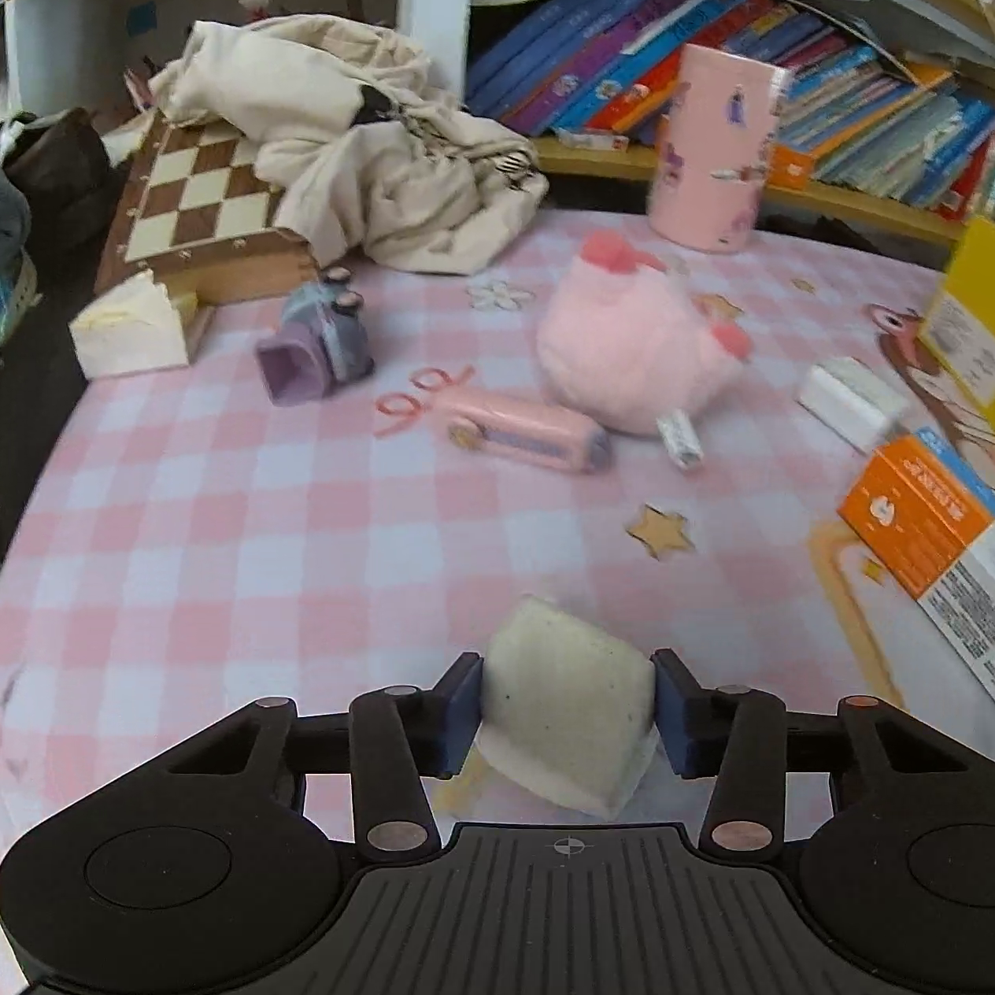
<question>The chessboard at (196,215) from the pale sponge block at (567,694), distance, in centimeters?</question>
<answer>34.9 cm.</answer>
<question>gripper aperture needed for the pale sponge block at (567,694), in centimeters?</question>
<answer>4.5 cm.</answer>
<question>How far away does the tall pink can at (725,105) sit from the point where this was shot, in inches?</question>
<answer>13.0 in.</answer>
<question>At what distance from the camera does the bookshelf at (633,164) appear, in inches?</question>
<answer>17.4 in.</answer>
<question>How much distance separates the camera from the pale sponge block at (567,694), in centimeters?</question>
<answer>13.4 cm.</answer>
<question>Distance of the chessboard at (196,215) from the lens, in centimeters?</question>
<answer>26.8 cm.</answer>
